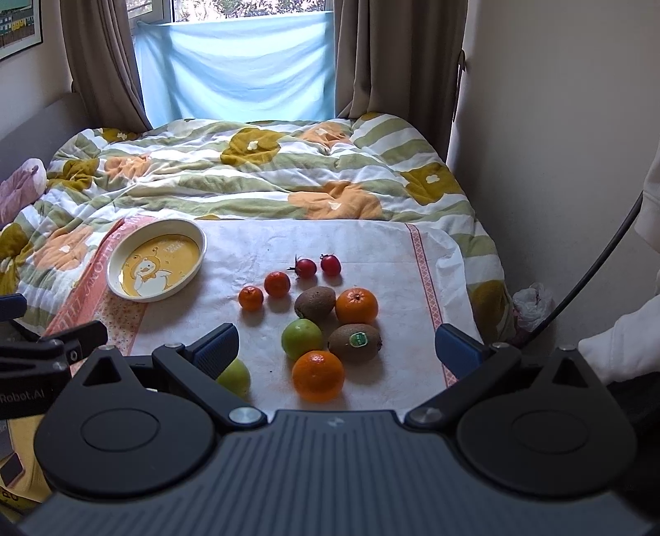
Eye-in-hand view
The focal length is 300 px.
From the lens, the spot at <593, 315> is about 22 inches away.
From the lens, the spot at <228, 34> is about 49 inches away.
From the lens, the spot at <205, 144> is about 46 inches away.
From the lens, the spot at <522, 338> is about 29 inches away.
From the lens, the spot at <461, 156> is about 54 inches away.
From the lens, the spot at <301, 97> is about 61 inches away.
